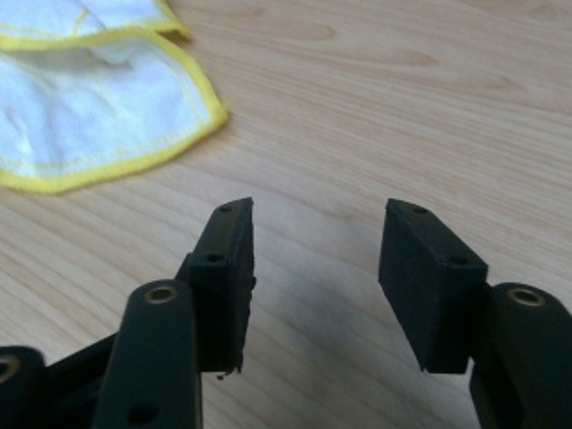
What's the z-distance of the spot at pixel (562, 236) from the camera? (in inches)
~5.2 in
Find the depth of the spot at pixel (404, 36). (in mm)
~189 mm
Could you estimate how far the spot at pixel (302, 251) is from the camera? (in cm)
~13.3 cm
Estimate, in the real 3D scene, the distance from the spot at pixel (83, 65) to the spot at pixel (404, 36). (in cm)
~15.7 cm
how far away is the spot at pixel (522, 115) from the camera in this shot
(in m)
~0.161 m
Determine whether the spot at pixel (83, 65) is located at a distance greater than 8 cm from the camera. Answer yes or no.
yes
